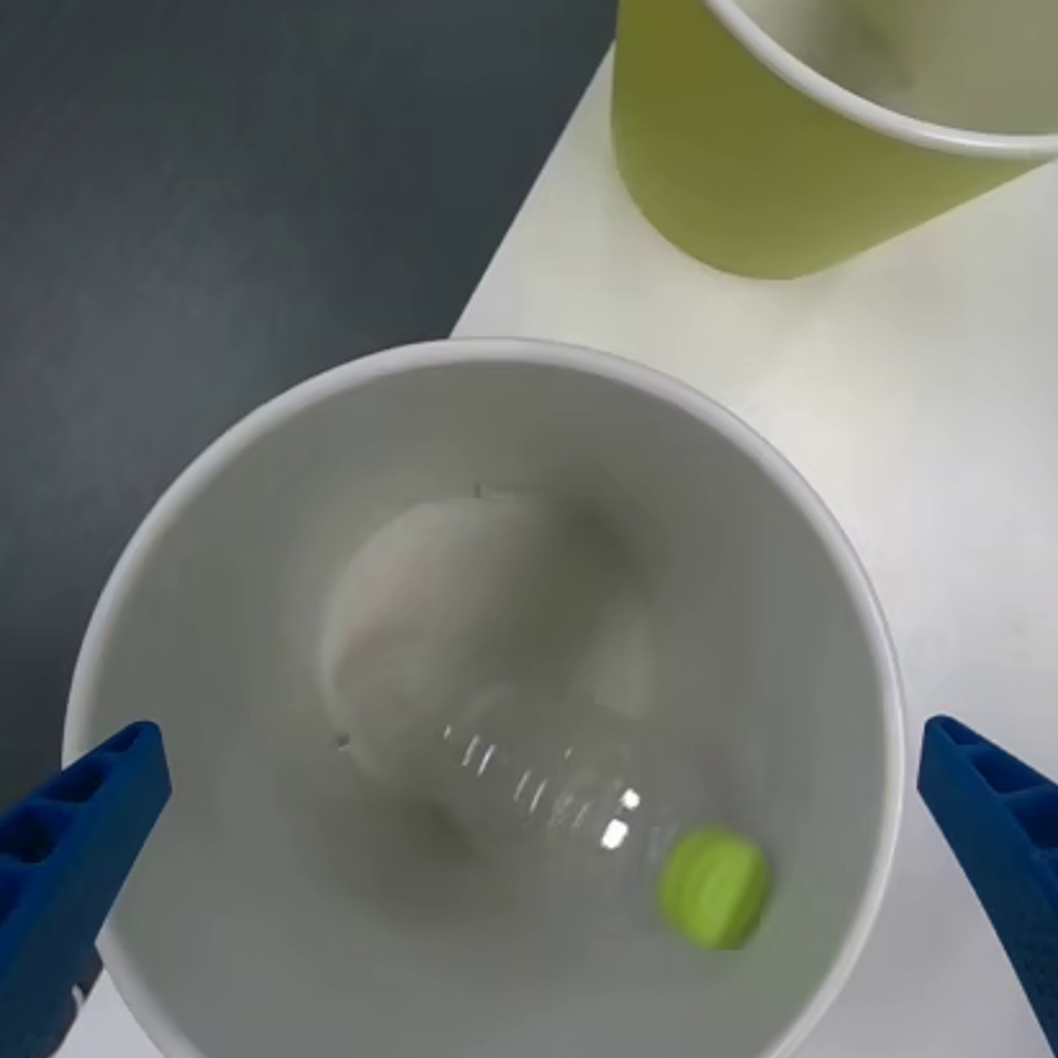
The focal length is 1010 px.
Tell me how wide the bottle is. (Unit: cm) -> 7.4 centimeters
What's the depth of the bottle in this frame in cm? -> 42.9 centimeters
